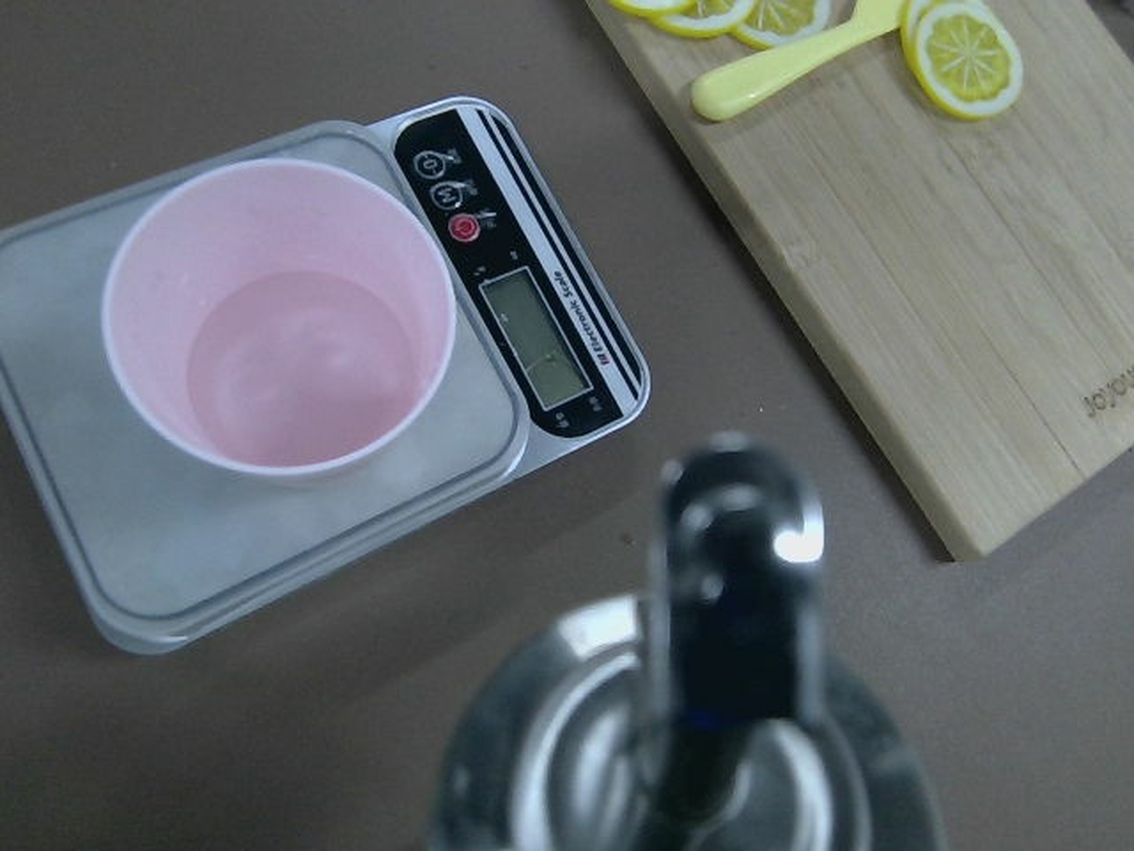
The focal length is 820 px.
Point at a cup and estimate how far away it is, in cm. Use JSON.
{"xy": [280, 305], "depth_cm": 24.7}
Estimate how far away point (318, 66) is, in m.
0.341
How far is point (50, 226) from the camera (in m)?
0.266
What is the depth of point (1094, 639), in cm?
34.3
